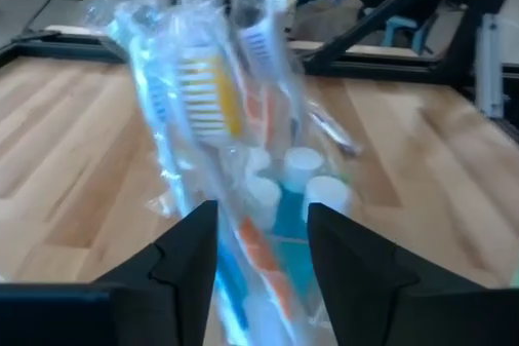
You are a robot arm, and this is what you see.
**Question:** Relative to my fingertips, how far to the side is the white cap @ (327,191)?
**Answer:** Around 3.9 centimetres to the right.

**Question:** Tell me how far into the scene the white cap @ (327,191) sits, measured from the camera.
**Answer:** Looks like 17.2 centimetres.

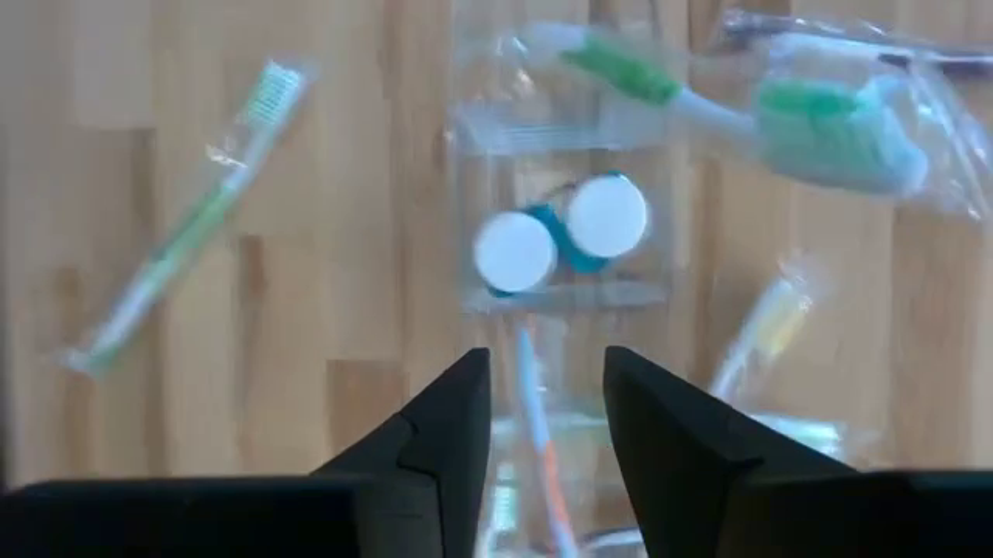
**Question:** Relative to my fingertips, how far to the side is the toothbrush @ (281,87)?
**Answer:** Around 11.7 centimetres to the left.

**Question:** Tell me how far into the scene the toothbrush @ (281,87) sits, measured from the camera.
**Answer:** Looks like 23.4 centimetres.

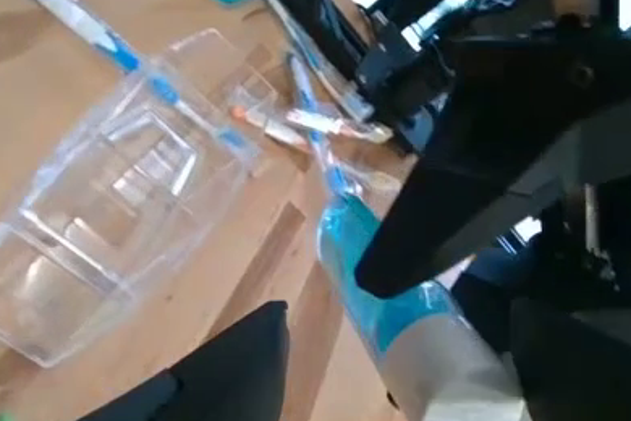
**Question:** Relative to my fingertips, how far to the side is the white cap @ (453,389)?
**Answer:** Around 0.7 centimetres to the right.

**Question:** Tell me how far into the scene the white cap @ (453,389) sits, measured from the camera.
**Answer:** Looks like 9.5 centimetres.

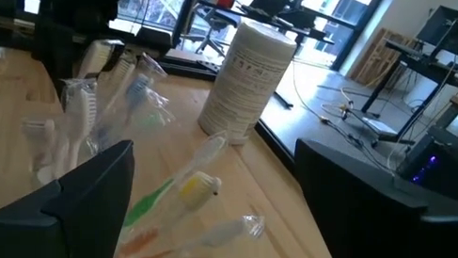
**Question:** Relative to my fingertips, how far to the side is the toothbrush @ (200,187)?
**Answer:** Around 0.5 centimetres to the left.

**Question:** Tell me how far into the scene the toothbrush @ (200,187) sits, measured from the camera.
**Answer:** Looks like 18.8 centimetres.

